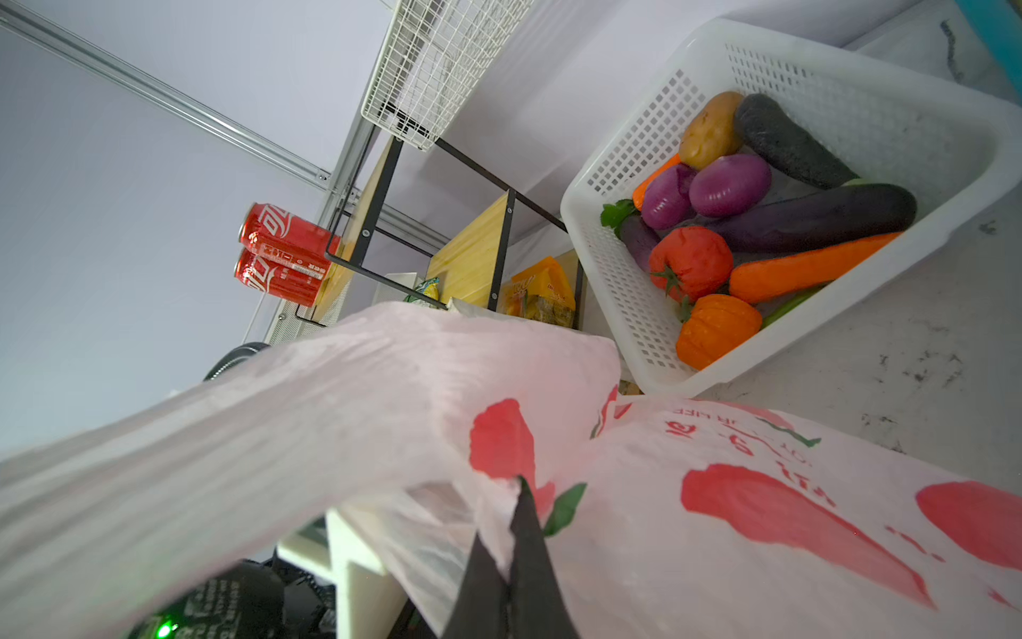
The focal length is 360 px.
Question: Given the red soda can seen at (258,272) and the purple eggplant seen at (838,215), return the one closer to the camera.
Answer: The purple eggplant is closer.

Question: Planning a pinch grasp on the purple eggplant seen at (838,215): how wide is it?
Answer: Around 44 millimetres, I'd say.

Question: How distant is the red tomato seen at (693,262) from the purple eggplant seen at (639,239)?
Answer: Around 122 millimetres.

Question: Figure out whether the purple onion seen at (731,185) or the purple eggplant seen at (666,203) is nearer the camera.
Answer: The purple onion is closer.

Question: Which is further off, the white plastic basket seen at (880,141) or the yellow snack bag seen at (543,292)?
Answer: The yellow snack bag, it's more distant.

